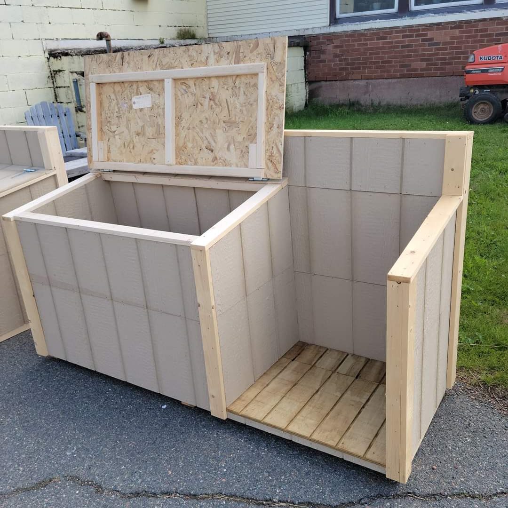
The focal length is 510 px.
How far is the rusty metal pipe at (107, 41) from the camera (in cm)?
690.2
